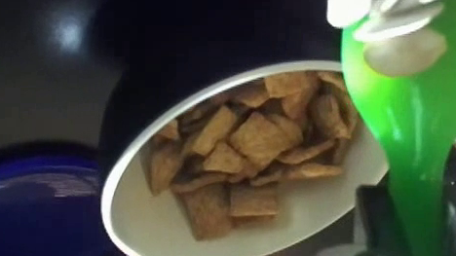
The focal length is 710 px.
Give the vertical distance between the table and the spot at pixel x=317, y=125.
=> 4.4 centimeters.
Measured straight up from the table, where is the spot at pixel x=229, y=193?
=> 4.6 centimeters.
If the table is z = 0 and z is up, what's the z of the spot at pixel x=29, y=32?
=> 0.0 centimeters.
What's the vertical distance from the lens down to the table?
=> 20.8 centimeters.
